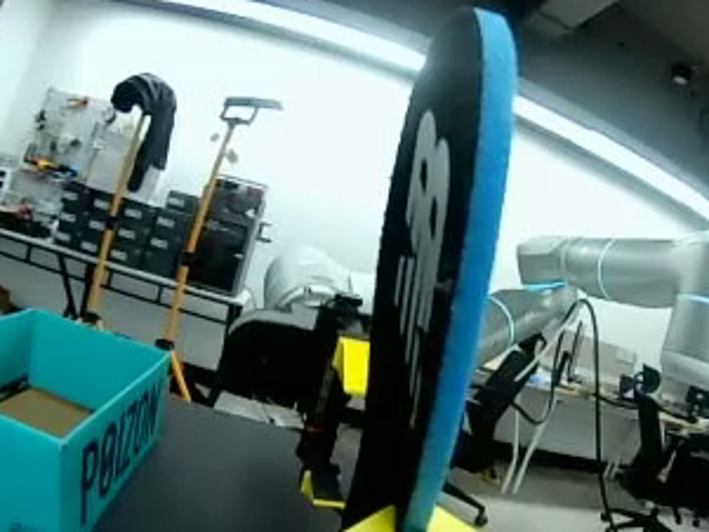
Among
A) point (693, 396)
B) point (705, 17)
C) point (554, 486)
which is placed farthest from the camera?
point (693, 396)

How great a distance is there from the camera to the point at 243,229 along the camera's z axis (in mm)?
2997

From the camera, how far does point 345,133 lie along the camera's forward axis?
11.396 feet

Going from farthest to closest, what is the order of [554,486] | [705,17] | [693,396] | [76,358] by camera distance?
[693,396] → [554,486] → [705,17] → [76,358]

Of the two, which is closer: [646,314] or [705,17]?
[705,17]

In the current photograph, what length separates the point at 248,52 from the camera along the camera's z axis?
343.8 cm

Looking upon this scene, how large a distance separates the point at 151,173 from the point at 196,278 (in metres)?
0.706

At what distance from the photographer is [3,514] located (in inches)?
14.86

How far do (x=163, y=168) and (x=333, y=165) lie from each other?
3.916 feet

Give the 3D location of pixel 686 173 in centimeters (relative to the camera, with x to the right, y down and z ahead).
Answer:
(260.3, -83.8, 328.8)

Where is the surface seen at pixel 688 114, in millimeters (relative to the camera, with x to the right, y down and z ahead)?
(2785, -1417, 3421)

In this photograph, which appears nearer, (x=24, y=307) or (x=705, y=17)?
(x=705, y=17)

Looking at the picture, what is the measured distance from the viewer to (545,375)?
3.157 m

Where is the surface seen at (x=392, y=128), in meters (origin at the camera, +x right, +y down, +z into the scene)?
(0.257, -1.007, 3.521)

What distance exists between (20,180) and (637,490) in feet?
16.290

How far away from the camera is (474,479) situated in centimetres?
308.4

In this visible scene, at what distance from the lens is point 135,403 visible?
61.0 cm

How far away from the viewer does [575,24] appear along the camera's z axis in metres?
2.850

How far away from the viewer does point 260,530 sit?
0.606 m

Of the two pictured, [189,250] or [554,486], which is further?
[554,486]

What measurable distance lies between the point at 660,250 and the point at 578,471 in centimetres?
395.4

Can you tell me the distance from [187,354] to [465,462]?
2.029m

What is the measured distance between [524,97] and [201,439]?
3.061 m
